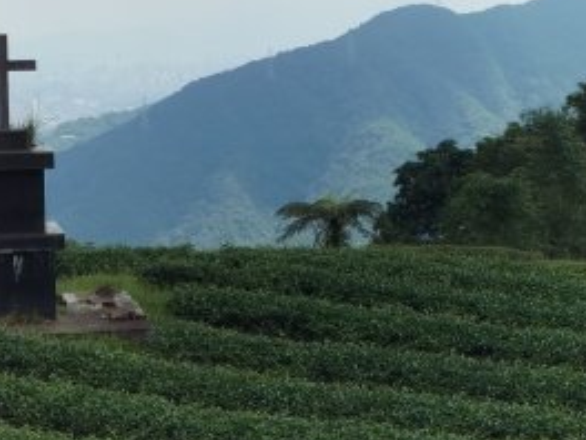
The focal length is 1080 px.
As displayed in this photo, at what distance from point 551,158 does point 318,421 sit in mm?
20084

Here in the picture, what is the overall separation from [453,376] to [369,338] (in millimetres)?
2070

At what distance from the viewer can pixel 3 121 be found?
51.5ft

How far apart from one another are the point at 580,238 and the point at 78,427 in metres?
20.5

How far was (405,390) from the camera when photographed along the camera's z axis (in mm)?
13283

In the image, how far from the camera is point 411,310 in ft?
55.0

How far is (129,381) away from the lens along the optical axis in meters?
13.0

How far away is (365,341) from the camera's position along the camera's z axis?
15463mm

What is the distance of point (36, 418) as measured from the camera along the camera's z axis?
11.6 meters

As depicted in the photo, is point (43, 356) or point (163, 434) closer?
point (163, 434)

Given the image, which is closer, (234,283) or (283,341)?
(283,341)

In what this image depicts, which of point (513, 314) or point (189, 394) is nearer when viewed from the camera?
point (189, 394)

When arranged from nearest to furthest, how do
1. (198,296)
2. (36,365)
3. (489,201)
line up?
(36,365) < (198,296) < (489,201)

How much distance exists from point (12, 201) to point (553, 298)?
29.1 feet

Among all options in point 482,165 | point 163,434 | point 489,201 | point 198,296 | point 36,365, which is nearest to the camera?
point 163,434

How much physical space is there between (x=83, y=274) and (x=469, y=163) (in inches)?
851

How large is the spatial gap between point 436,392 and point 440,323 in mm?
2351

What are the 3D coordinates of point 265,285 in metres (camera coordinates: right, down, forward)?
(-0.45, 1.07, 17.85)

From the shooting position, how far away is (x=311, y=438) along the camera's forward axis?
11.1m

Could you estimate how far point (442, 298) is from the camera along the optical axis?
56.8 ft

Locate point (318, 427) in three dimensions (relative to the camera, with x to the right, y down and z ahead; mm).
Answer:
(271, 2177, 11412)

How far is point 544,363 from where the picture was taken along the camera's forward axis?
14864 mm

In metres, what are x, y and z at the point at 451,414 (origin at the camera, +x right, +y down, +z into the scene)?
(1.79, 2.19, 12.18)
